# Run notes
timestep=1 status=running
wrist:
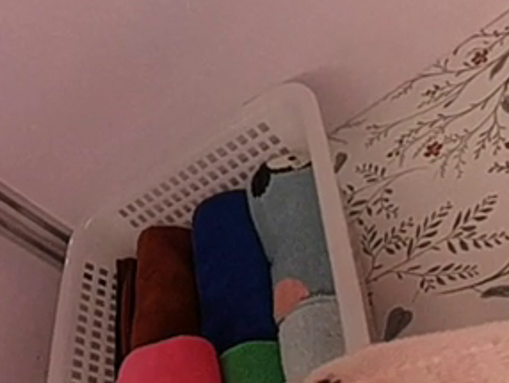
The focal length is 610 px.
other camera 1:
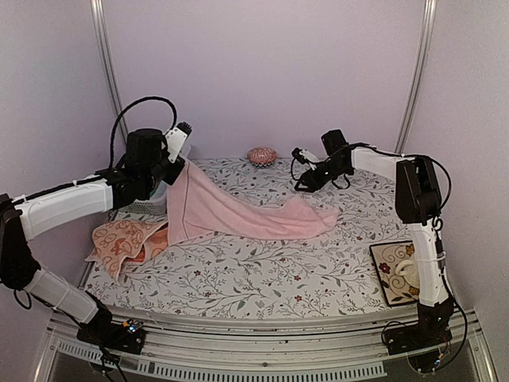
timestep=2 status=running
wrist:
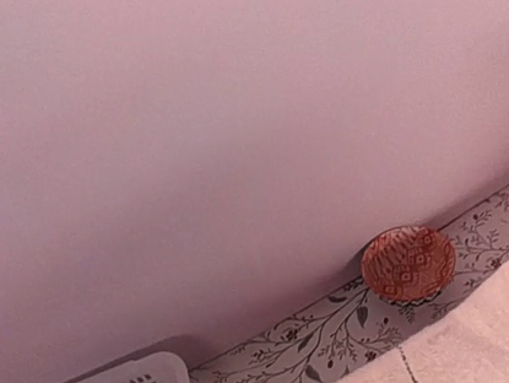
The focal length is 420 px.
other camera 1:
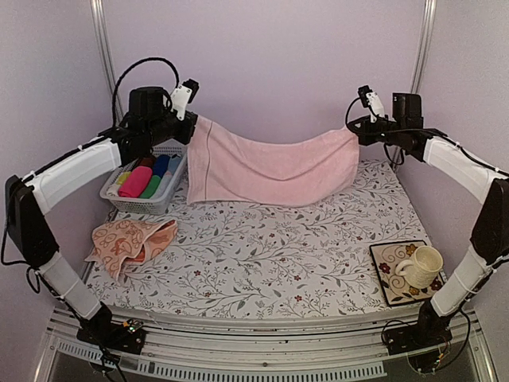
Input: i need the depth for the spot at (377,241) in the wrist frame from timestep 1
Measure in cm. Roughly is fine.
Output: about 45 cm
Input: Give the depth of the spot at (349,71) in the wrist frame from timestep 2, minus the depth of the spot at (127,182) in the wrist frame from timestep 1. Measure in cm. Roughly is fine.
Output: -15 cm
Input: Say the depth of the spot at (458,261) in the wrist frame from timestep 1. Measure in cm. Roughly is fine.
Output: about 40 cm
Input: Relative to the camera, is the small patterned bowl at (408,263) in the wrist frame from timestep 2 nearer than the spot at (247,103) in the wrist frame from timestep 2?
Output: no
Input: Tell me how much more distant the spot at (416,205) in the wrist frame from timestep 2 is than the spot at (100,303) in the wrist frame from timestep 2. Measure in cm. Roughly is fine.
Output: about 9 cm
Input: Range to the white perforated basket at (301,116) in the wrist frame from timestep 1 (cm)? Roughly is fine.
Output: about 43 cm
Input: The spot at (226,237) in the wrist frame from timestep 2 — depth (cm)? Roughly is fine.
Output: about 45 cm
